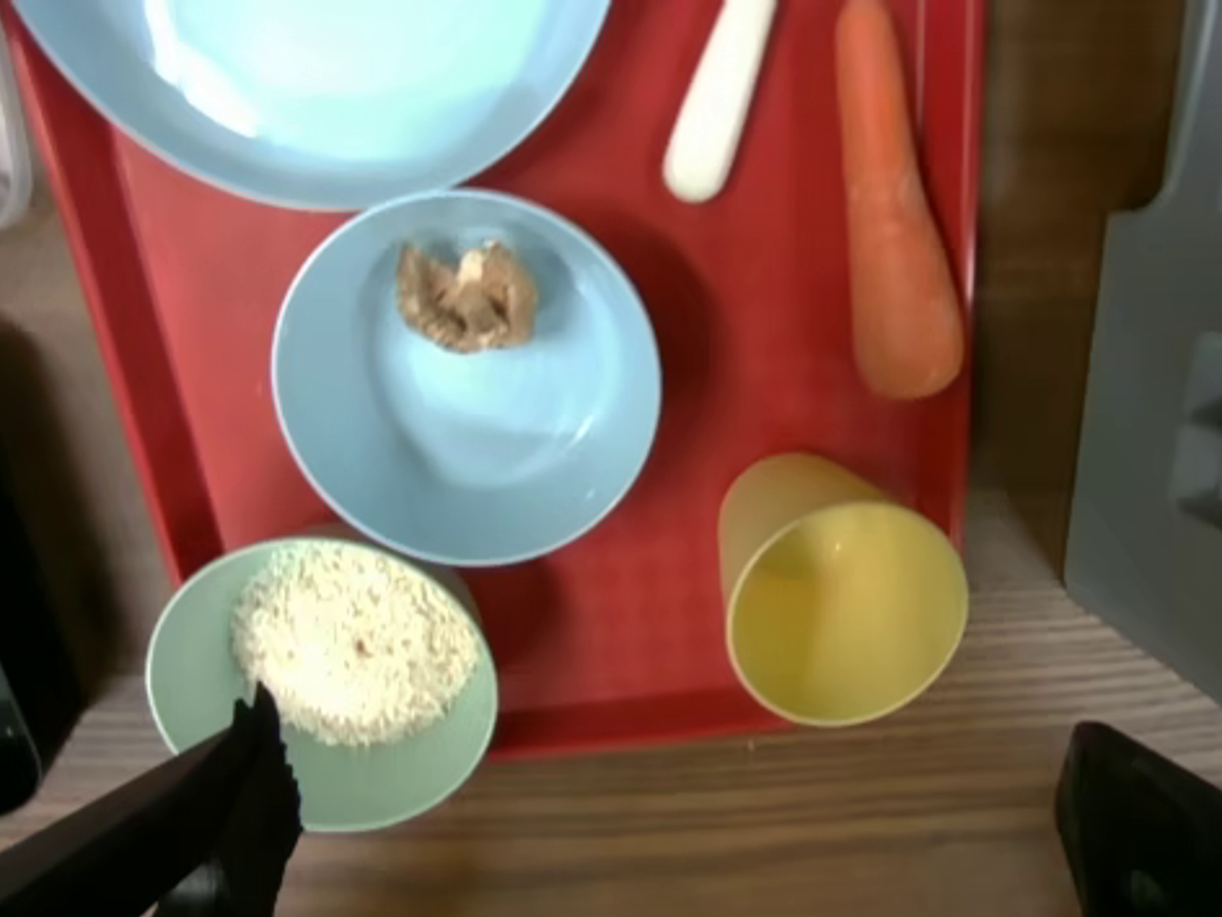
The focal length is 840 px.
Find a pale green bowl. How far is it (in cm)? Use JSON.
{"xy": [374, 786], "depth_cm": 31.6}
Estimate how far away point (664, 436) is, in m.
0.320
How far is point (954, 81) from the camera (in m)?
0.277
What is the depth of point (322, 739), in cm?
33.5
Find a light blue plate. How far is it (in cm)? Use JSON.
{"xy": [472, 454], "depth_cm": 30.9}
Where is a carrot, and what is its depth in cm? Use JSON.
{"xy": [910, 314], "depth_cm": 27.9}
